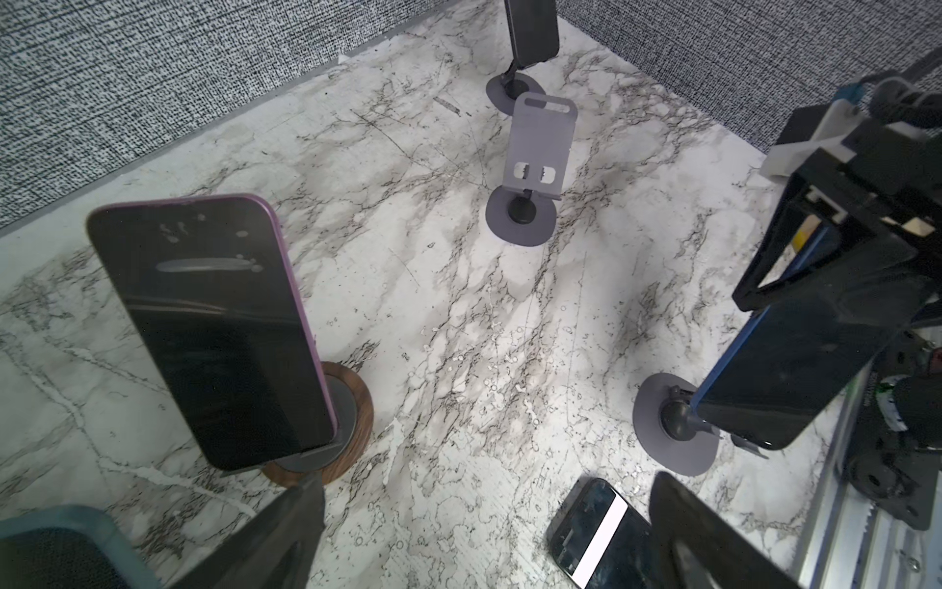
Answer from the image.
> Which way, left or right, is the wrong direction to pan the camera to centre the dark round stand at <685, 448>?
left
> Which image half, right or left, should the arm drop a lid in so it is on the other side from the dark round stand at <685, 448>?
left
